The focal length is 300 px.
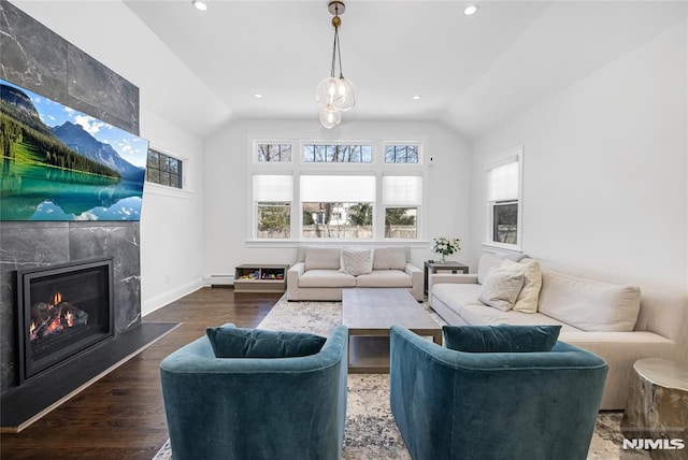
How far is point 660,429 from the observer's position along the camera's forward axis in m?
1.61

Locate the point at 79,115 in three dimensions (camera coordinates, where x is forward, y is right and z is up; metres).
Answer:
(2.61, -2.27, 0.98)

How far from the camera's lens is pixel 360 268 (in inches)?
197

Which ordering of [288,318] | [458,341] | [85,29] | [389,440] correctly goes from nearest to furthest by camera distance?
1. [458,341]
2. [389,440]
3. [85,29]
4. [288,318]

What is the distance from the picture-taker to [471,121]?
498cm

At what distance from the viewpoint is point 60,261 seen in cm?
264

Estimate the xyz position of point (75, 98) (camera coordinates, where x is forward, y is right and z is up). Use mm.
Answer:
(2730, -2403, 1180)

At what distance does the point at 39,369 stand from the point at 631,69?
538 centimetres

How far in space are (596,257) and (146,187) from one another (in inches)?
205

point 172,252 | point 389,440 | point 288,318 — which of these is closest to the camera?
point 389,440

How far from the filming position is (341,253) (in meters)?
5.22

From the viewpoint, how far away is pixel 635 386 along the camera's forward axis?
5.84ft

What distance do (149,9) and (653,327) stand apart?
15.6ft

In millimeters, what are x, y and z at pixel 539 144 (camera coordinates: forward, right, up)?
(3721, 2382, 1043)

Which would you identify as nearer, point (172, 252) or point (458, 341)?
point (458, 341)

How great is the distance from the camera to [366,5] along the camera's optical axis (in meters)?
2.64

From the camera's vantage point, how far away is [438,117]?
545 centimetres

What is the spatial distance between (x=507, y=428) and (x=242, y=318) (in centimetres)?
338

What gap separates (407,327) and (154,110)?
429 centimetres

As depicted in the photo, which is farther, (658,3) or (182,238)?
(182,238)

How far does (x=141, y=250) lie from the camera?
3.95m

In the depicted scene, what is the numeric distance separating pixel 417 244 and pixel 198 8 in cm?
460
